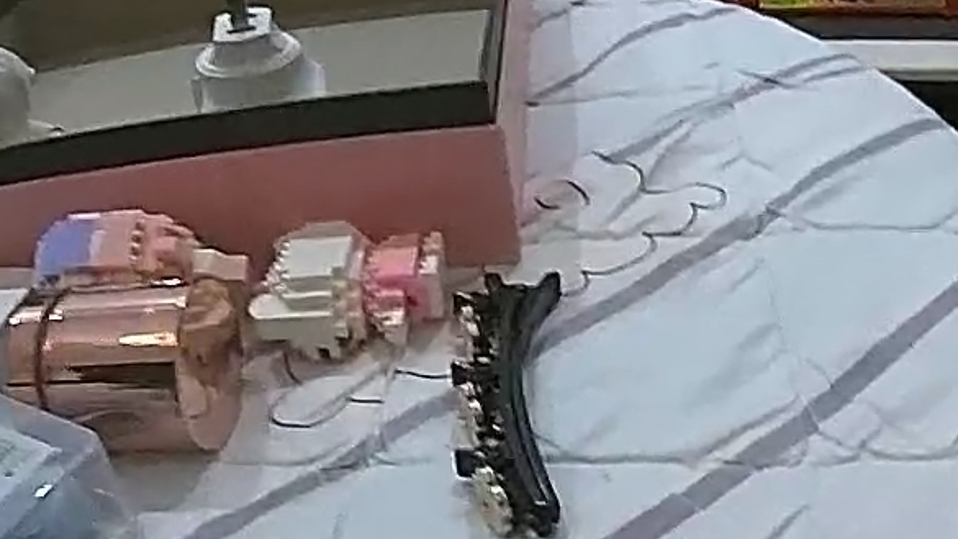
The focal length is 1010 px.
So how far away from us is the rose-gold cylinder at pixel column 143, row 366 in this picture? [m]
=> 0.244 meters
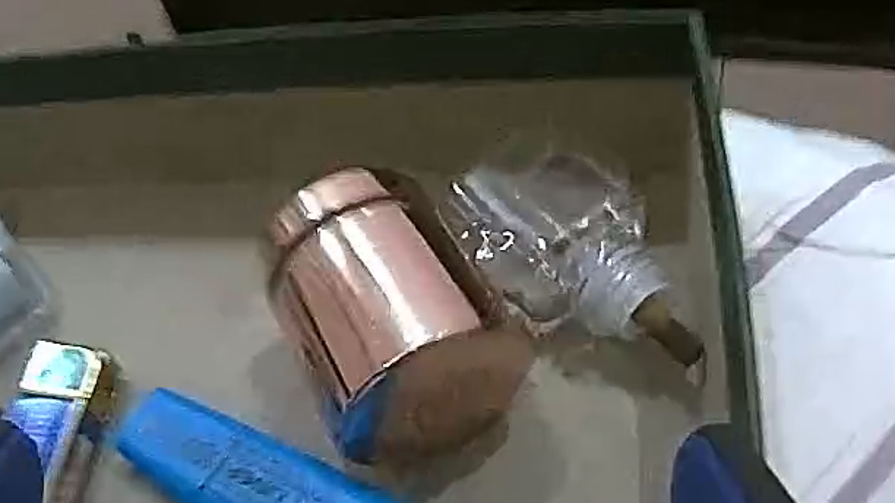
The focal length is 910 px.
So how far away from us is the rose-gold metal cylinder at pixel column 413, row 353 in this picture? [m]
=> 0.173 meters
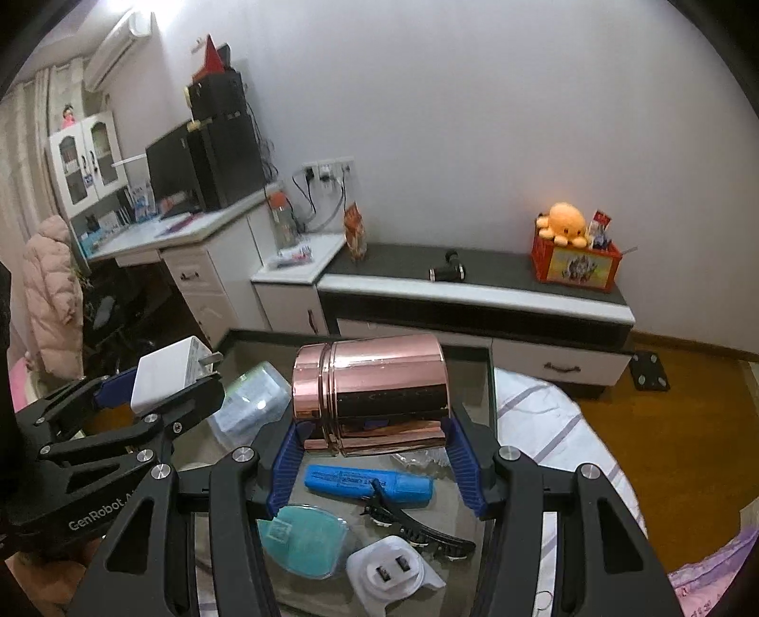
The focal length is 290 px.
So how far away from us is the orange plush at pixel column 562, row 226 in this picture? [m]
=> 0.787 meters
